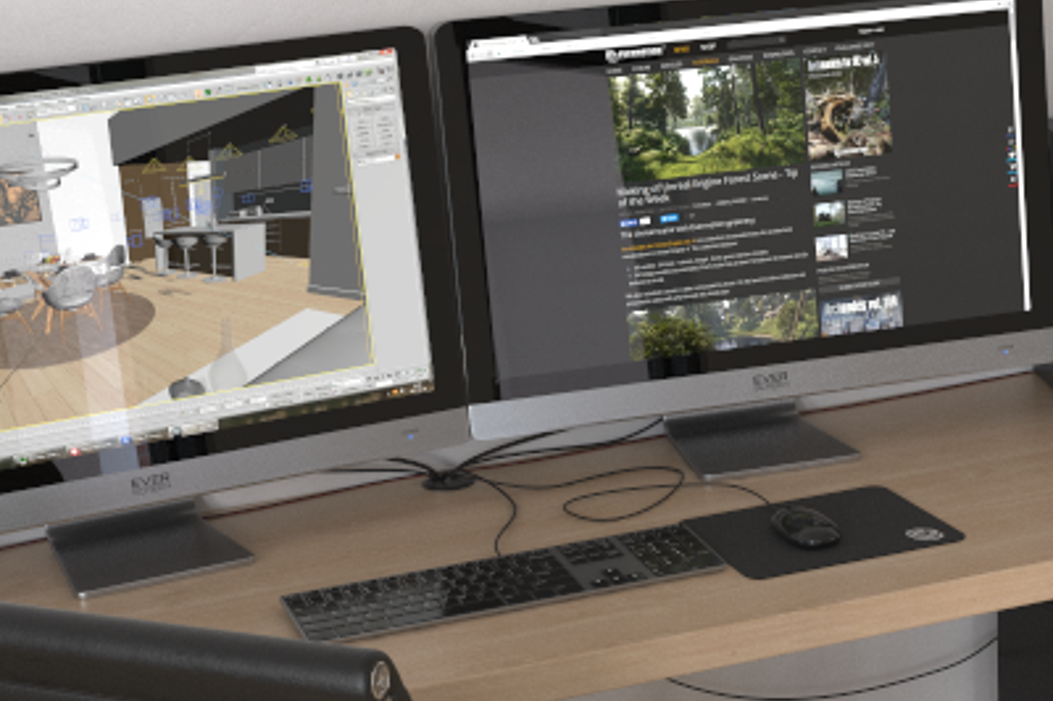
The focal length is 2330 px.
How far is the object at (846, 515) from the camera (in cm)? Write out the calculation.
Edges: (684, 524), (961, 537)
Actual size ≈ 29.2 cm
Size in the image = √((961 - 684)² + (537 - 524)²) = 277 px
Distance = focal length · actual size / size in the image = 2330 · 29.2 / 277 = 245.6 cm
